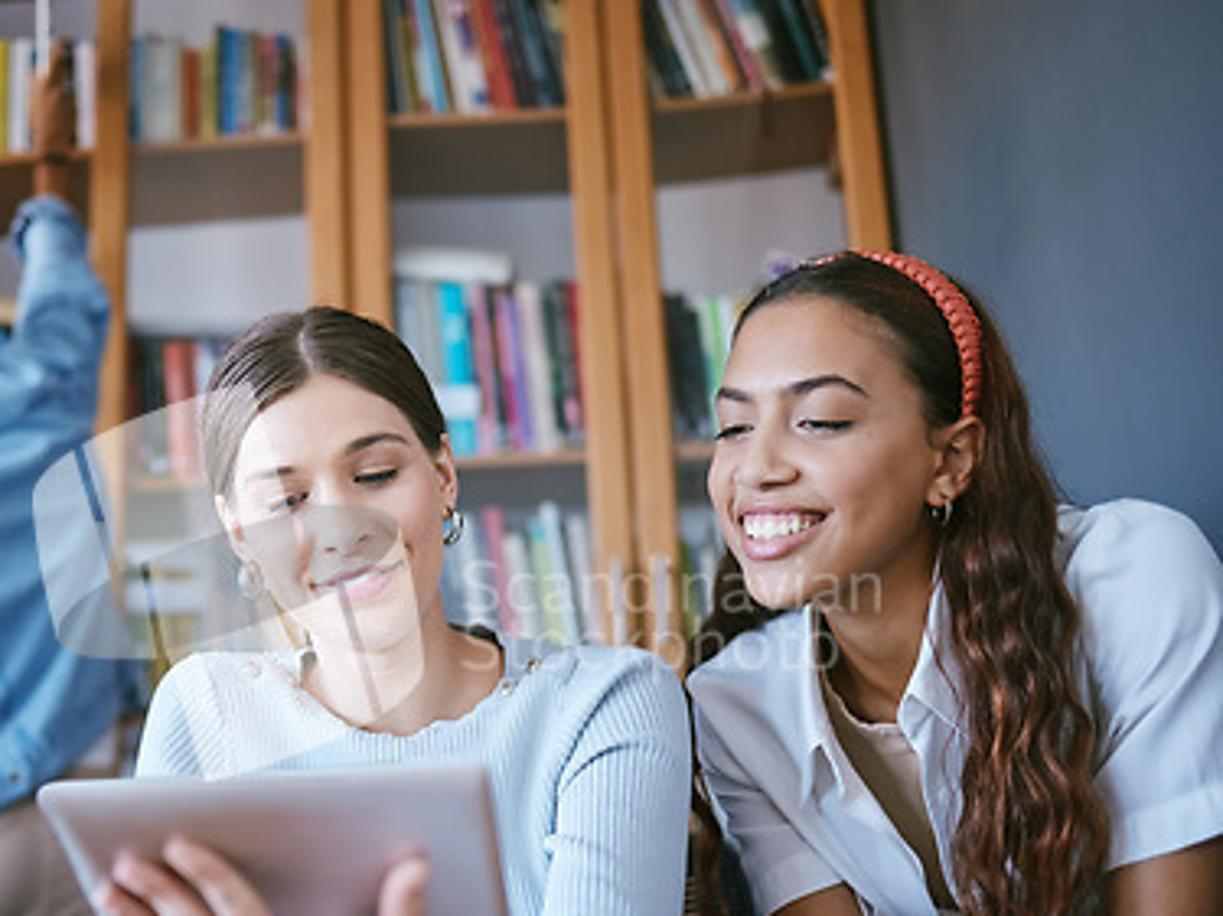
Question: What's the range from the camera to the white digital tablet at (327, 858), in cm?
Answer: 120.0cm

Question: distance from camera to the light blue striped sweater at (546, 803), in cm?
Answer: 153.3cm

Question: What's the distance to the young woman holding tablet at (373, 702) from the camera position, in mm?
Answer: 1620mm

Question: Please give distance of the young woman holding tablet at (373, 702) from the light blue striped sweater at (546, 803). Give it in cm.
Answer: 15.6cm

